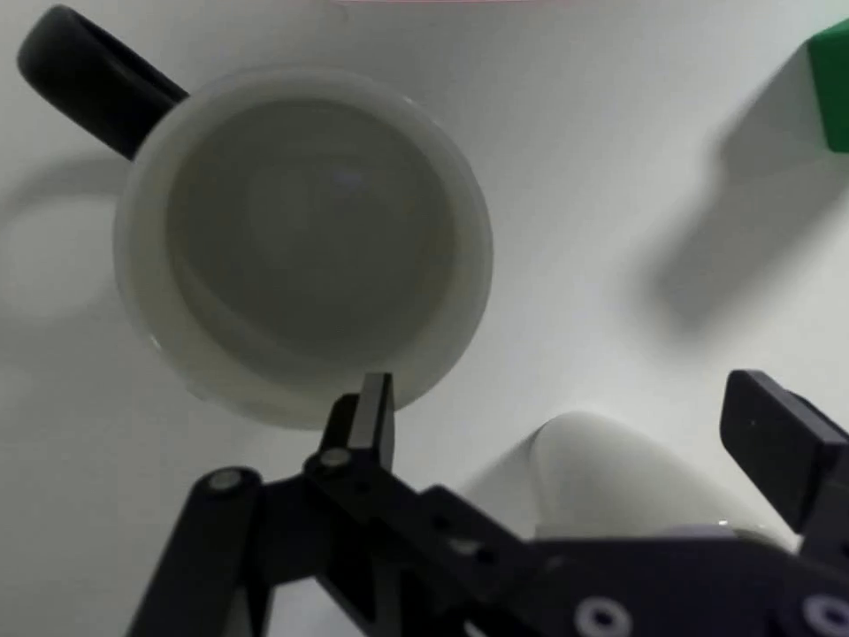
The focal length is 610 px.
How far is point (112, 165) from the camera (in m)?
0.213
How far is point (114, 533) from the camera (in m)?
0.252
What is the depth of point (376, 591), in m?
0.100
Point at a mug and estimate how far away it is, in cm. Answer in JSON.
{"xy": [303, 255], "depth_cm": 23.1}
